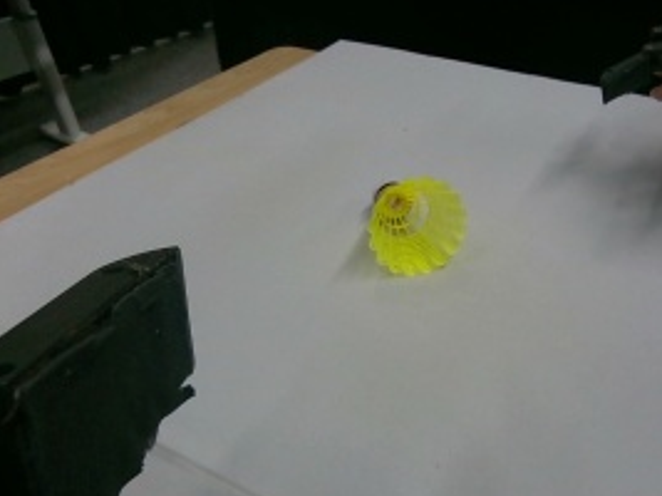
Q1. Figure out whether point (345,269) or point (571,452) is nearer the camera.
A1. Point (571,452).

Q2. Need to know how much deeper point (623,187) is than point (621,462).
A2. 17 cm.

Q3. Estimate how far from the lens point (278,135) is.
A3. 50 cm.

Q4. Can you tell how far point (596,167) is from the camera?
A4. 43 cm.

Q5. Estimate the distance that separates point (623,187) and point (35,202).
A5. 48 cm.

